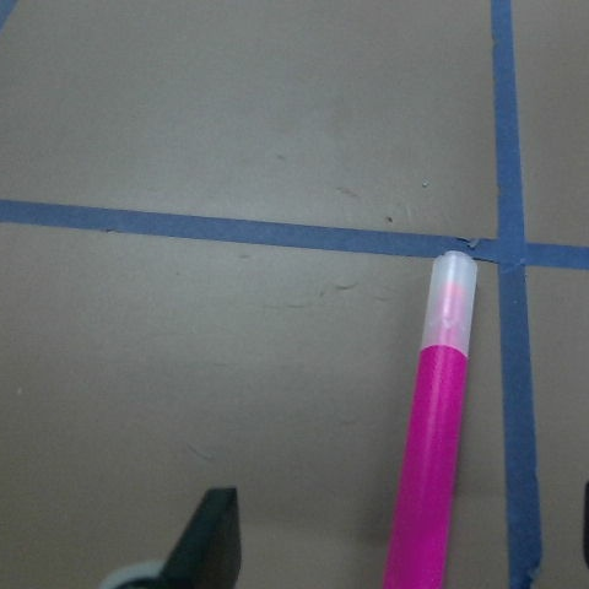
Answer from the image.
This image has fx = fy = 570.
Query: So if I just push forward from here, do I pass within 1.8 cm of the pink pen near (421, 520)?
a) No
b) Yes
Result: b
